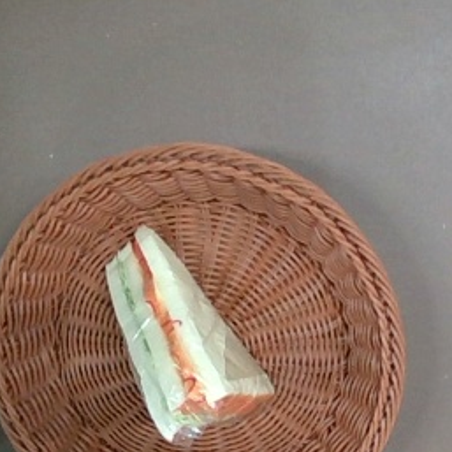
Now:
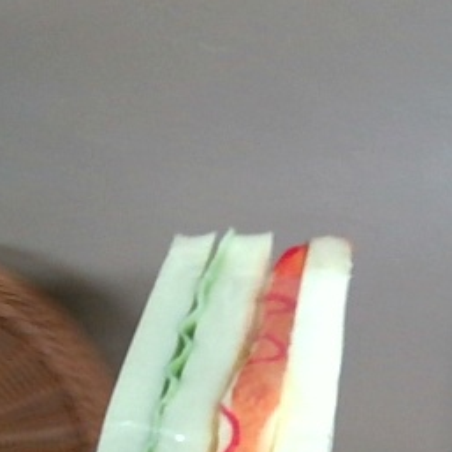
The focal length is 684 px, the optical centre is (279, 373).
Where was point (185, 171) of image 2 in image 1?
[411, 48]
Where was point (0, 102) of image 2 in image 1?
[229, 9]
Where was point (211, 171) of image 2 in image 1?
[437, 43]
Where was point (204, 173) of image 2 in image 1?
[430, 46]
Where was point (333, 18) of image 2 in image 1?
out of view
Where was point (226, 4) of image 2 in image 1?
out of view
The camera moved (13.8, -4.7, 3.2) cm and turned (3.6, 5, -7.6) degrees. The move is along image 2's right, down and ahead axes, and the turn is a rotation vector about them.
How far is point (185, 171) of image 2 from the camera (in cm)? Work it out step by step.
In image 1: (411, 48)
Lens distortion: small
Without the rotation = (411, 48) rotated by (-3.6, -5, 7.6) degrees = (385, 119)
Disparity in x = 385 − 185 = 200 px
Pixels from centre = 385 − 279 = 106 px
Depth = (focal length × move right − pixels from centre × move ahead) / disparity = (684 × 13.8 − 106 × 3.2) / 200 = (9439.2 − 339.2) / 200 = 9100 / 200 = 45.5 cm
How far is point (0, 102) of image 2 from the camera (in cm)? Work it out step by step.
In image 1: (229, 9)
Lens distortion: small
Without the rotation = (229, 9) rotated by (-3.6, -5, 7.6) degrees = (216, 53)
Disparity in x = 216 − 0 = 216 px
Pixels from centre = 216 − 279 = -63 px
Depth = (focal length × move right − pixels from centre × move ahead) / disparity = (684 × 13.8 − (-63) × 3.2) / 216 = (9439.2 − (-201.6)) / 216 = 9640.8 / 216 = 44.6 cm
